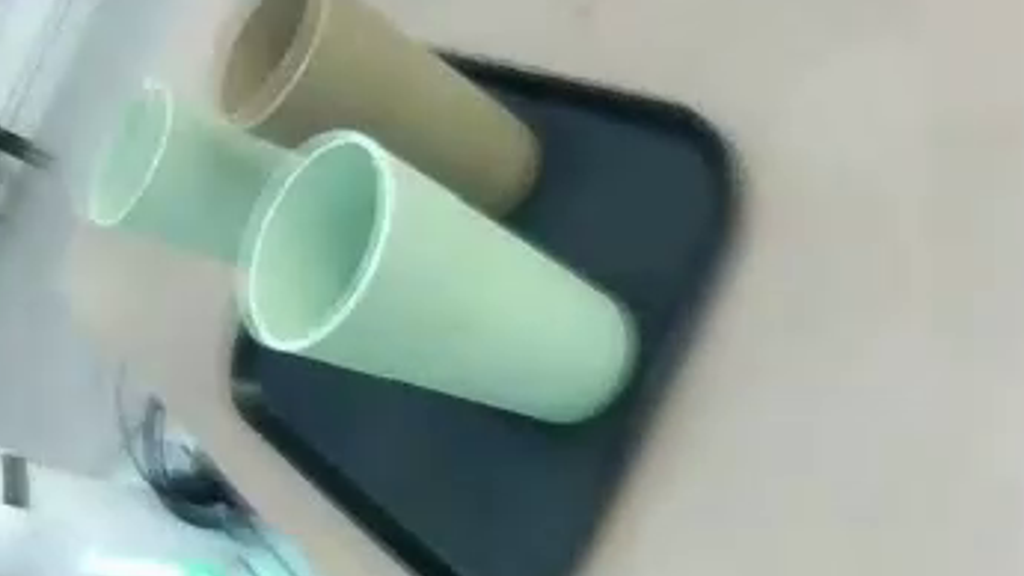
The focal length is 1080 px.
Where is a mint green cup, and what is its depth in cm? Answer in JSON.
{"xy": [375, 277], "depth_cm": 37.5}
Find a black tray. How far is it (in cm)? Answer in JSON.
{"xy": [488, 500], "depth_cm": 52.8}
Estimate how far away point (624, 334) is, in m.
0.487
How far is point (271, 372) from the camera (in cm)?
69.7
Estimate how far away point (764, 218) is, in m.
0.455
